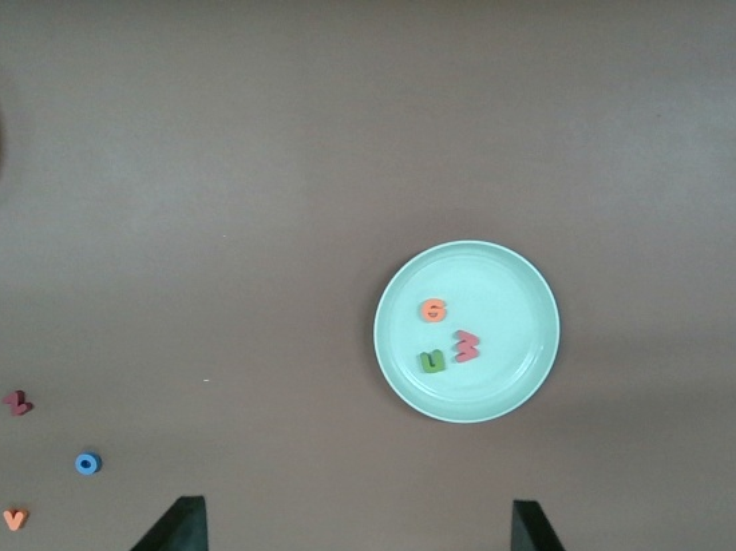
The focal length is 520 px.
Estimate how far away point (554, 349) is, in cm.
55.8
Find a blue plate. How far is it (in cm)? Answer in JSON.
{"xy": [465, 293], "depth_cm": 56.6}
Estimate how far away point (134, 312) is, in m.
0.572
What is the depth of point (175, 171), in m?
0.548
